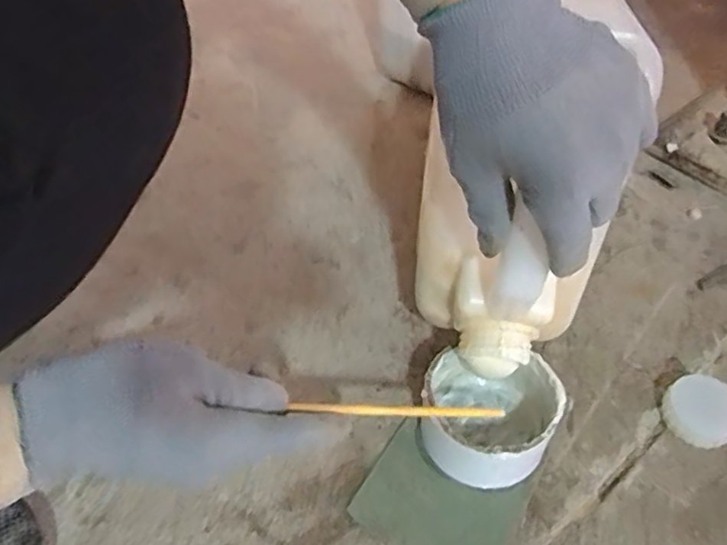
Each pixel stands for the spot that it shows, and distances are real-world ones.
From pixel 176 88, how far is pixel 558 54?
0.14 metres

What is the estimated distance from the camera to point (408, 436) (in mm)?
393

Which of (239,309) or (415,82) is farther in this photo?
(415,82)

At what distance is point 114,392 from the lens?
0.871 ft

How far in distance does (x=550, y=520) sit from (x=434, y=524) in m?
0.07

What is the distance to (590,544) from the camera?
1.152ft

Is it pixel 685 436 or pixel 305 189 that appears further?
pixel 305 189

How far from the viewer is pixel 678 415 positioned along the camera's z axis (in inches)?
15.61

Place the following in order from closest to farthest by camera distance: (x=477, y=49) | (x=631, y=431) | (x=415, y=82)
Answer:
(x=477, y=49) < (x=631, y=431) < (x=415, y=82)

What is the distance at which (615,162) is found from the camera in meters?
0.24

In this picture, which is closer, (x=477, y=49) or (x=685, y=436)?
(x=477, y=49)

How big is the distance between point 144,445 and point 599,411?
0.30 meters

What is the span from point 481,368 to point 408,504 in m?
0.09

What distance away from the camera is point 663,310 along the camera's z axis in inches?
18.57

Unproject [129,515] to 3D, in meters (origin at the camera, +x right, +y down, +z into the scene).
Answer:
(-0.139, 0.145, 0.366)

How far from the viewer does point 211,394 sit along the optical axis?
284 millimetres

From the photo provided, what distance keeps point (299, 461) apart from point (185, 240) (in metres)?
0.23

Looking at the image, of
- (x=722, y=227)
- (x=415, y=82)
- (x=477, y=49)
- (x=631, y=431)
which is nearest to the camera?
(x=477, y=49)

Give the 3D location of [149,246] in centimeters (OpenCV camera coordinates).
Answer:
(-18.4, -2.3, 52.7)

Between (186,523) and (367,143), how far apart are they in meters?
0.40

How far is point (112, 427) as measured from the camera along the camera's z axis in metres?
0.26

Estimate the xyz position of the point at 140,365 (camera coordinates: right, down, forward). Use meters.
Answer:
(-0.100, 0.042, 0.276)

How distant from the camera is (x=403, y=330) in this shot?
1.508 ft
